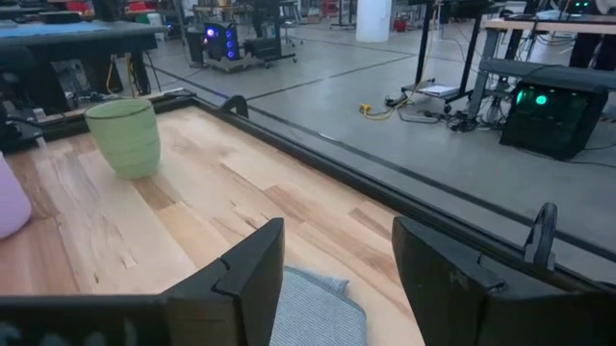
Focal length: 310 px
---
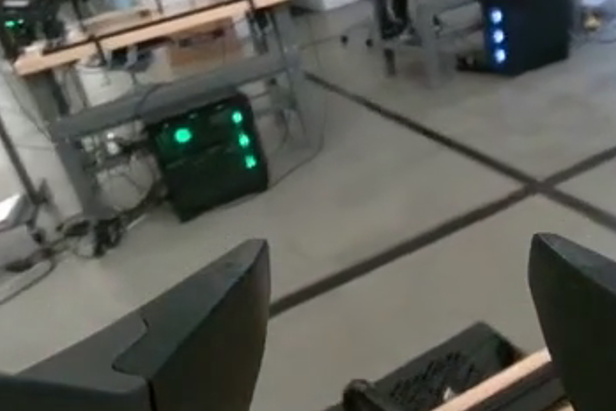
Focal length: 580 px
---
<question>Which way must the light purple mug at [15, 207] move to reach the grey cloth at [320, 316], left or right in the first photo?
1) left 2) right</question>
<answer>2</answer>
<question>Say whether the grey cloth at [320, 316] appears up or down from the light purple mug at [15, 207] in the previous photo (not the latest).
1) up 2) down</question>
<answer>2</answer>
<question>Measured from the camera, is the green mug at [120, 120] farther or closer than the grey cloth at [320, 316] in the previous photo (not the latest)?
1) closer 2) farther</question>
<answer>2</answer>
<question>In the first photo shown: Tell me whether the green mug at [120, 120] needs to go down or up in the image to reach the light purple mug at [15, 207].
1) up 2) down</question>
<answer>2</answer>
